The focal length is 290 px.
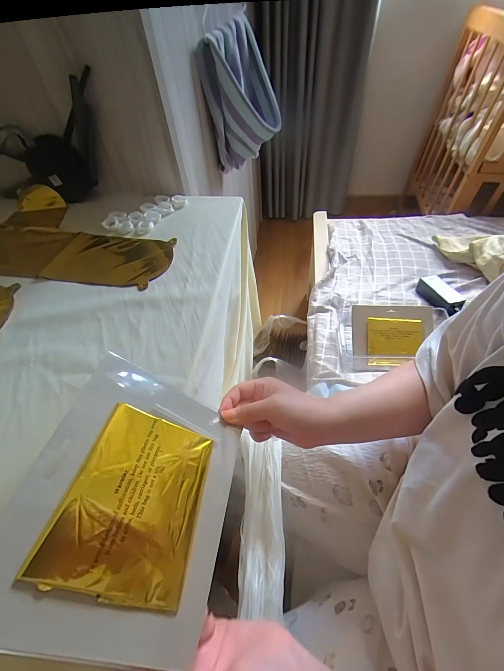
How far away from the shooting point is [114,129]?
522 millimetres

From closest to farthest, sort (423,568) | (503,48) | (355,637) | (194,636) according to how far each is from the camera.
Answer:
(194,636), (423,568), (355,637), (503,48)

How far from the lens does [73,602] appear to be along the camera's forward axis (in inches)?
7.50

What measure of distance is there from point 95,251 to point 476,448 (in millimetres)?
587

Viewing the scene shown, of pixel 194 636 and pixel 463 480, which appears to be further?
pixel 463 480

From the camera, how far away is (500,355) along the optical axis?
0.244m

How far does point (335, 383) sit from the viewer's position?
2.195ft

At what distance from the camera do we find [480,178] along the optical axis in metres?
1.129

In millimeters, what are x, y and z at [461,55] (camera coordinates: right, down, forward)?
(1073, -1434, 1492)

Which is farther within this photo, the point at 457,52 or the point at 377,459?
the point at 457,52

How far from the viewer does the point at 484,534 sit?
0.234m

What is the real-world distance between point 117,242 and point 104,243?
3.0cm

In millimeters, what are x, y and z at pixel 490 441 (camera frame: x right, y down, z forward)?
(195, 86, 238)

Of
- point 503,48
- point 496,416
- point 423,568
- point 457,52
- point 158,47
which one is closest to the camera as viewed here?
point 496,416

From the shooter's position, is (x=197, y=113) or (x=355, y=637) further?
(x=197, y=113)

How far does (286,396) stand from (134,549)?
19.6cm

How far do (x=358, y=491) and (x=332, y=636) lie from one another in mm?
162

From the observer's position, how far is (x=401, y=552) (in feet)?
1.028

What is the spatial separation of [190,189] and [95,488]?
23.40 inches

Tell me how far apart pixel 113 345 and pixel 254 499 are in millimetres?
308

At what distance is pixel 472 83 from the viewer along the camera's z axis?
1.363 m

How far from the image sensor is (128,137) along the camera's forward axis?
20.79 inches

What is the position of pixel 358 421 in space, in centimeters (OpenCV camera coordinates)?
(12.7, 10.3, 34.9)
